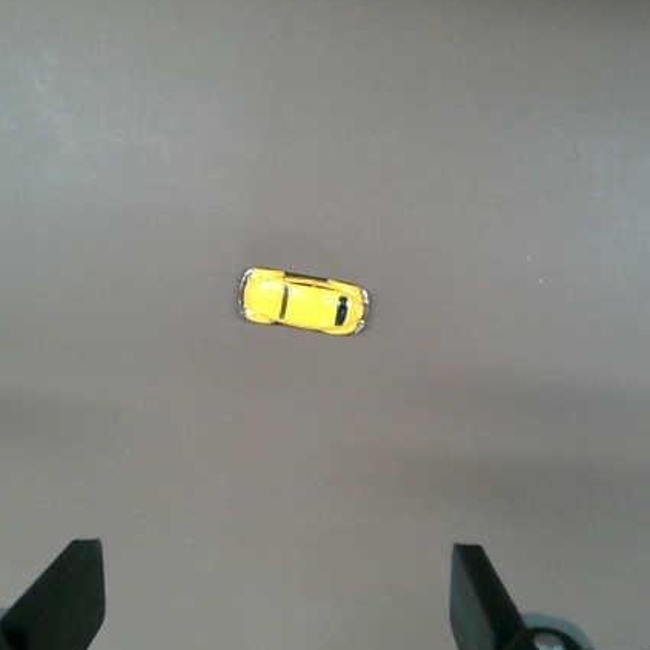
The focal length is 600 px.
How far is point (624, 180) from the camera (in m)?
0.512
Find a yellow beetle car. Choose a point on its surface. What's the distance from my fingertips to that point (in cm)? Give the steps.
Where the fingertips would meet: at (282, 556), depth ≈ 16.4 cm
Yellow beetle car: at (312, 303), depth ≈ 50.2 cm
Forward = object depth − fingertip depth = 50.2 − 16.4 = 33.8 cm
Right of the fingertips ≈ 0.3 cm
Down from the fingertips ≈ -9.1 cm
Straight-line distance = √(forward² + right² + down²) = √(33.8² + 0.3² + (-9.1)²) = 35.0 cm
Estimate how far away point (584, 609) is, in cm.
57.6
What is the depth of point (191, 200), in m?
0.522
